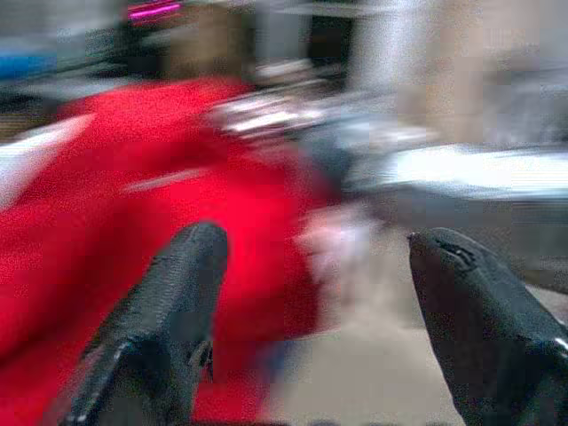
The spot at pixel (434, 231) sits 9.1 centimeters from the camera.
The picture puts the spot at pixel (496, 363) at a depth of 6.3 centimeters.
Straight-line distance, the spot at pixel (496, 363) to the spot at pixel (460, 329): 1.1 centimeters.
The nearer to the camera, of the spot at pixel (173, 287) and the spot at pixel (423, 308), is the spot at pixel (173, 287).
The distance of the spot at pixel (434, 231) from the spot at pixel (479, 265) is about 1.8 centimeters.
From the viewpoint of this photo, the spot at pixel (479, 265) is 7.4 centimeters away.
